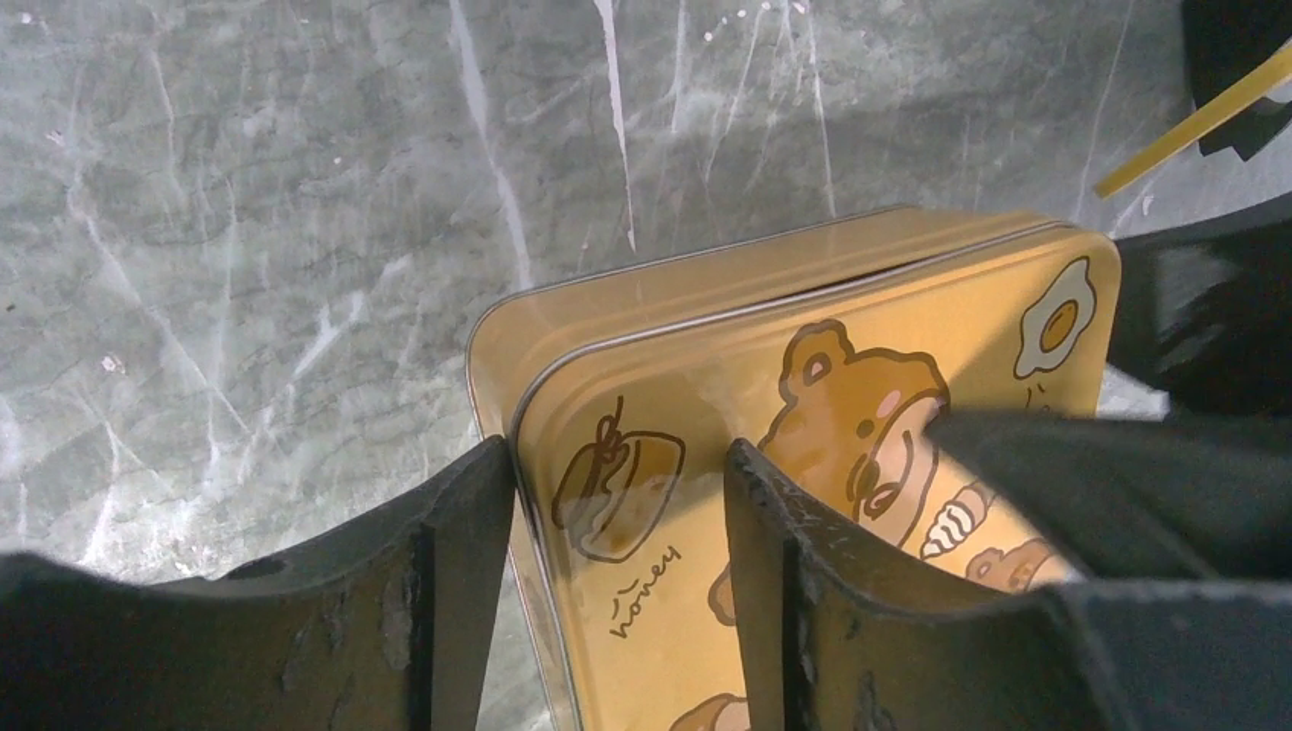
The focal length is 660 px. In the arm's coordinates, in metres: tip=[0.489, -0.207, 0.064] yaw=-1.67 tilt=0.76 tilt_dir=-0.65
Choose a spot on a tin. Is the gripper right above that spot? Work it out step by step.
Tin: pixel (796, 341)
Spot straight below the gripper: (617, 446)
Offset right in the image: about 0.037 m
Offset up in the image: about 0.024 m
Image right, in the arm's axes = (cos(yaw), sin(yaw)) = (cos(-1.67), sin(-1.67)) = (-0.099, -0.995)
Image up, in the arm's axes = (-sin(yaw), cos(yaw)) = (0.995, -0.099)
Move = offset right * image right + offset up * image up = 0.037 * (-0.099, -0.995) + 0.024 * (0.995, -0.099) = (0.020, -0.039) m
Goal = tip + move = (0.489, -0.207) + (0.020, -0.039) = (0.509, -0.246) m
Length of the move = sqrt(0.020^2 + (-0.039)^2) = 0.044 m
Lined up (within 0.02 m)? 0.044 >= 0.02, so no
